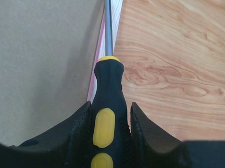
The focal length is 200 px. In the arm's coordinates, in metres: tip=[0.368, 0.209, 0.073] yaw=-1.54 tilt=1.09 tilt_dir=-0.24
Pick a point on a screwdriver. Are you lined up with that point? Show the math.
Screwdriver: at (109, 87)
Going straight down, the gripper lands at: (92, 108)
Offset right in the image ≈ -0.011 m (as if seen from straight overhead; perspective puts the point's pixel right of the landing spot)
Offset up in the image ≈ 0.012 m
Image right, in the arm's axes = (cos(yaw), sin(yaw)) = (cos(-1.54), sin(-1.54)) = (0.031, -1.000)
Image up, in the arm's axes = (-sin(yaw), cos(yaw)) = (1.000, 0.031)
Move = offset right × image right + offset up × image up = -0.011 × (0.031, -1.000) + 0.012 × (1.000, 0.031) = (0.012, 0.011) m
Target = tip + move = (0.368, 0.209) + (0.012, 0.011) = (0.380, 0.220) m
Length of the move = √(0.012² + 0.011²) = 0.016 m
Lined up (within 0.02 m)? 0.016 < 0.02, so yes
